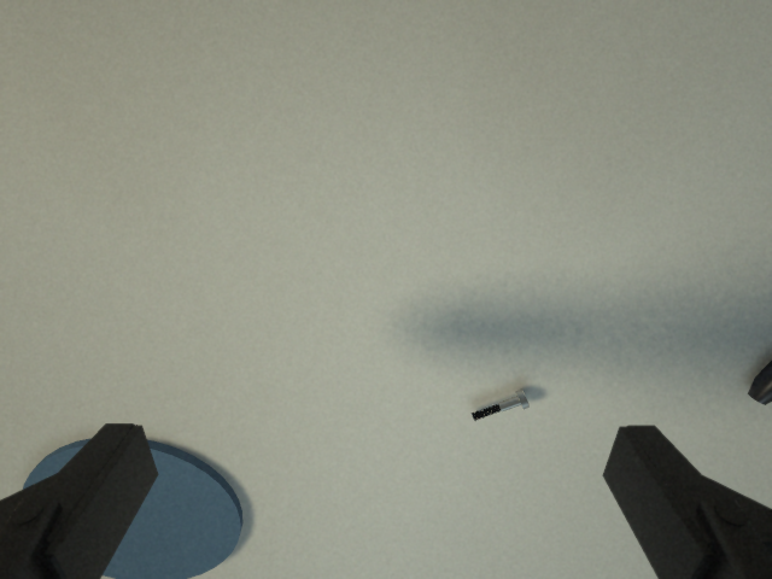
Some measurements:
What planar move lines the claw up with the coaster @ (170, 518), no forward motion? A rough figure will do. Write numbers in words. Four inches left; four inches down
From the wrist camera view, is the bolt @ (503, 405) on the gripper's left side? No
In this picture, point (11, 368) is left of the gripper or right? Left
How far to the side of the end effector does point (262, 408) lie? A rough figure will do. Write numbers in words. Two inches left
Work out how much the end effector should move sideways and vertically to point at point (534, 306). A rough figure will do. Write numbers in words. Two inches right; zero inches up
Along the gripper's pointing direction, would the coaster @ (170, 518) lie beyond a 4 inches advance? No
